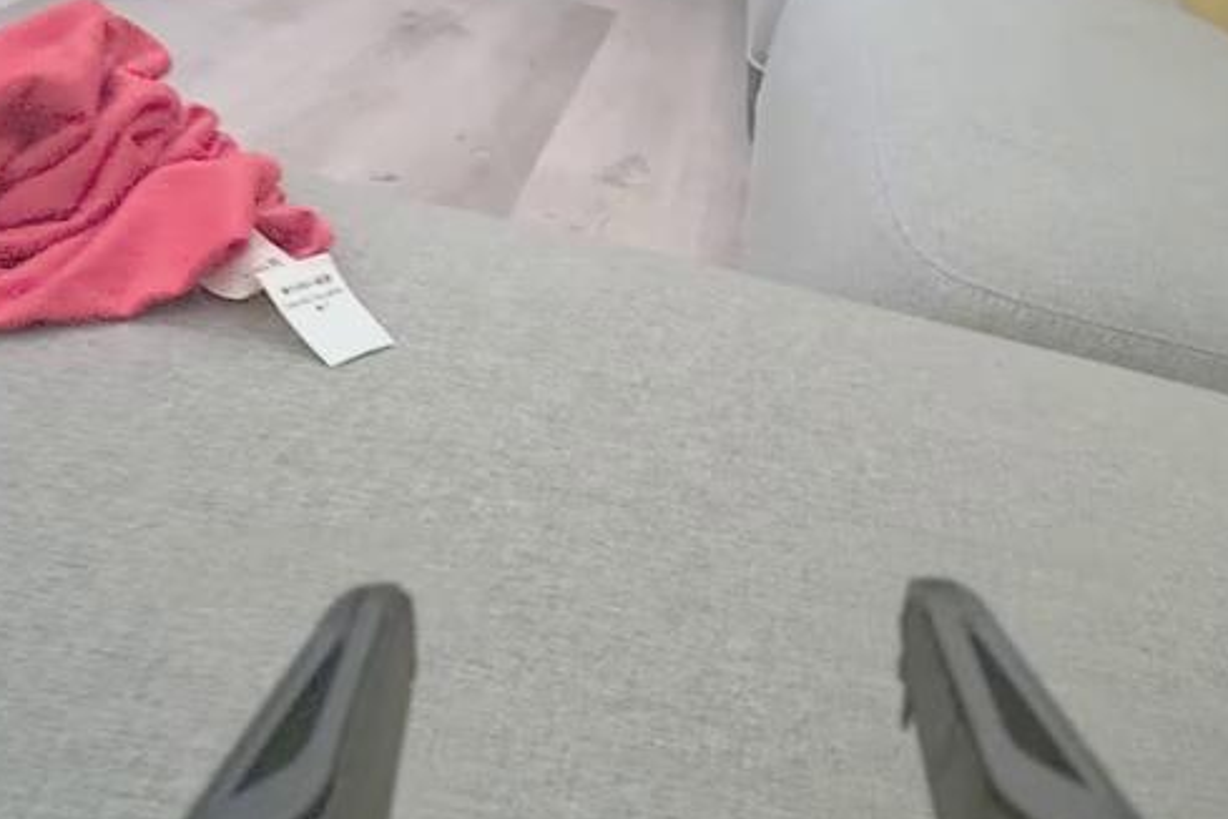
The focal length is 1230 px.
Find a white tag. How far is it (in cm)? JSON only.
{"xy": [310, 295], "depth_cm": 34.4}
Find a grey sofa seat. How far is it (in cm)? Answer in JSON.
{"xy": [1058, 174], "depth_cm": 73.4}
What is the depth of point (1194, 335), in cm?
63.9
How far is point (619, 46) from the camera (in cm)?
210.9
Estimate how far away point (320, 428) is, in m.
0.31
